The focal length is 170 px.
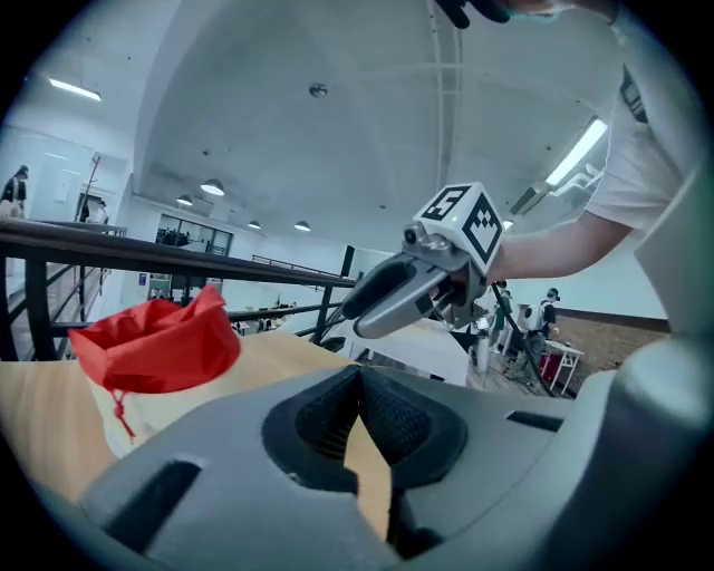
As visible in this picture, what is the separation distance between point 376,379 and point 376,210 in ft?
17.326

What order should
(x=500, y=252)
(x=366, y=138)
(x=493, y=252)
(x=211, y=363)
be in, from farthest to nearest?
(x=366, y=138)
(x=500, y=252)
(x=493, y=252)
(x=211, y=363)

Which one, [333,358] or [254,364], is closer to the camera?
[254,364]

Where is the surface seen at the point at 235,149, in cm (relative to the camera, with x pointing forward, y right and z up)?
(263.2, -263.2, 289.5)

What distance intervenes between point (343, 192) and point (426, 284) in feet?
15.820

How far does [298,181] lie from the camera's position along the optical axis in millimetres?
3949

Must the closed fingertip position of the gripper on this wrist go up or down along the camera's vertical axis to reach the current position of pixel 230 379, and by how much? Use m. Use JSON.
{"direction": "down", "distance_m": 0.179}

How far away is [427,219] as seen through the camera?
0.571 ft

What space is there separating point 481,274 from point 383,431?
15.9cm

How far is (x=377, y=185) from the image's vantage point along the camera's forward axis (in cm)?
374.6

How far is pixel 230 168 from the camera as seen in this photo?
3.276m

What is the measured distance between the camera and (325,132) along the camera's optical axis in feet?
7.675

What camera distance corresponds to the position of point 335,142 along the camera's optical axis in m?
2.568

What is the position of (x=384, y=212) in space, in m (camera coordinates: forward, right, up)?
(4.810, 0.832, 2.102)

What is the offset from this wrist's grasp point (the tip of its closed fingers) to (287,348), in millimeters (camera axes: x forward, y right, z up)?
(447, -256, -185)

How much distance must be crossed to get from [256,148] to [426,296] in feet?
14.499

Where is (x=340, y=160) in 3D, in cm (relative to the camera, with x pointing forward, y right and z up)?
(304.6, -32.7, 254.5)

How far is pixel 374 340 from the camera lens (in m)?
1.049

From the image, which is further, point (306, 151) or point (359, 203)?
point (359, 203)

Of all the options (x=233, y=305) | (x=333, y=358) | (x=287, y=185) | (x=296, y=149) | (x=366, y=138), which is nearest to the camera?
(x=333, y=358)

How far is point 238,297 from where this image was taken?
19.479ft

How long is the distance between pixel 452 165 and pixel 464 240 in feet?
11.373

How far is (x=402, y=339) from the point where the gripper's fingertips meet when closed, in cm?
97.4

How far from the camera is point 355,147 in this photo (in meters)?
2.659

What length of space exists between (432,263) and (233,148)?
4.663 metres

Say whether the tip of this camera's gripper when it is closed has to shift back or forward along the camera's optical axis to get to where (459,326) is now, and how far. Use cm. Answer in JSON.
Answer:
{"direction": "forward", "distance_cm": 7.9}

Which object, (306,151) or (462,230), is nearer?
(462,230)
